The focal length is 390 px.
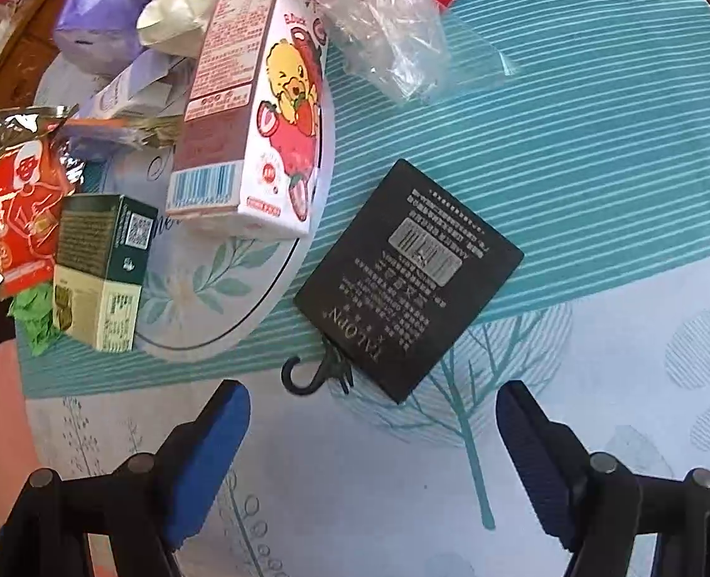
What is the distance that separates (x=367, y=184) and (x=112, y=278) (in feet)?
0.495

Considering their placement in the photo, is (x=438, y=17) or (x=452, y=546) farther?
(x=452, y=546)

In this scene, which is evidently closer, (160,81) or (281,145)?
(281,145)

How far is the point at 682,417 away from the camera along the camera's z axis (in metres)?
0.101

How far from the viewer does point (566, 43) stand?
123 millimetres

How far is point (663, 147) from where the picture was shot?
4.23 inches

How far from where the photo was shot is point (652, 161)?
11.0cm

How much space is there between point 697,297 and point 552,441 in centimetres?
8.9

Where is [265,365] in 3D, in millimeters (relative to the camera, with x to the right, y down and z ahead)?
(-41, 35, 173)

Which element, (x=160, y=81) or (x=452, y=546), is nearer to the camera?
(x=452, y=546)

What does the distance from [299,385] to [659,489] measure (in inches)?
5.57

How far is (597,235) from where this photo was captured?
120 mm

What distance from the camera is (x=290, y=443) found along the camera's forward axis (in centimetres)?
16.7

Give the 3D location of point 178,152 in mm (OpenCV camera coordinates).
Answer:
(-68, -51, 131)

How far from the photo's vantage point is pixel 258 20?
4.88 inches

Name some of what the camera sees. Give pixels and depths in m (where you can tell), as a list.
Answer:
- black card (409, 278): 0.143 m
- clear plastic wrapper (384, 21)
- milk carton (252, 134): 0.122 m
- small black hook (323, 373): 0.161 m

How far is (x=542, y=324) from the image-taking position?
127mm

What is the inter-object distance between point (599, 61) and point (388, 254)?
124 millimetres
